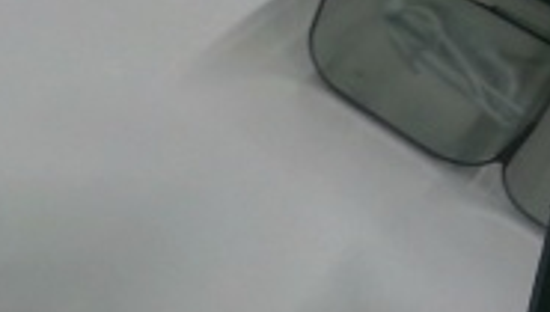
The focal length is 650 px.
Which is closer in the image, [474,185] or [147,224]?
[147,224]

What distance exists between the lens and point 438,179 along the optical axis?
0.181 metres

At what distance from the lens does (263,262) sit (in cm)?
14.8

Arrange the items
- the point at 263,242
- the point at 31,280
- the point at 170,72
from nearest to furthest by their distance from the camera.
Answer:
the point at 31,280 → the point at 263,242 → the point at 170,72

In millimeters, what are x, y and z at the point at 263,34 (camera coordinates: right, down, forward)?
(-5, -37, 201)

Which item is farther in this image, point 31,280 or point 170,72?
point 170,72

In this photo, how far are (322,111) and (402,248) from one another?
0.149 ft

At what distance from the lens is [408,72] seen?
17.5 cm

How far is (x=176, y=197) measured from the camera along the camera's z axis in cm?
15.3

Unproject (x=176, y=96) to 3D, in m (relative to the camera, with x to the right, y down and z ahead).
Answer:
(-0.027, -0.016, 0.174)

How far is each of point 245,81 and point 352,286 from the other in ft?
0.219

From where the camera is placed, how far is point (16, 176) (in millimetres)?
143

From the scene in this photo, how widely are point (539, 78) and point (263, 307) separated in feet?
0.264

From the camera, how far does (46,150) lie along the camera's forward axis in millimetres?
151

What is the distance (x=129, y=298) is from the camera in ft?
0.435

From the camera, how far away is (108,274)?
0.135m

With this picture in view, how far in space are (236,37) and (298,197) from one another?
5.9 cm

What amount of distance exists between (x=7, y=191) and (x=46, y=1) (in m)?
0.070

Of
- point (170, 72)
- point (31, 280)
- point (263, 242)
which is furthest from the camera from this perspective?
point (170, 72)

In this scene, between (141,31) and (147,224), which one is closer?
(147,224)

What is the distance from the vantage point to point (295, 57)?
198 mm

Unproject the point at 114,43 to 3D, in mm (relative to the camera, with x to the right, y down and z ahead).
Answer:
(-46, -32, 181)
